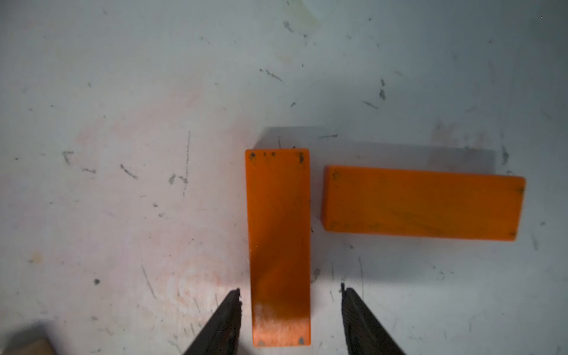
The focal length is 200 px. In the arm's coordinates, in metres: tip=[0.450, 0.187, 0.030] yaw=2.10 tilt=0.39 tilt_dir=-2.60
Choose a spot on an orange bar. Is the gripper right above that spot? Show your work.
Orange bar: at (279, 168)
Going straight down, the gripper lands at: (287, 298)
Error right in the picture ≈ -0.004 m
Error up in the picture ≈ 0.057 m
Picture right, in the arm's axes = (cos(yaw), sin(yaw)) = (cos(2.10), sin(2.10)) = (-0.505, 0.863)
Picture up, in the arm's axes = (-sin(yaw), cos(yaw)) = (-0.863, -0.505)
Move = error right × picture right + error up × picture up = -0.004 × (-0.505, 0.863) + 0.057 × (-0.863, -0.505) = (-0.047, -0.032) m
Target = tip + move = (0.450, 0.187) + (-0.047, -0.032) = (0.403, 0.155) m
Distance to move = √((-0.047)² + (-0.032)²) = 0.057 m
Lined up (within 0.02 m)? 0.057 ≥ 0.02, so no
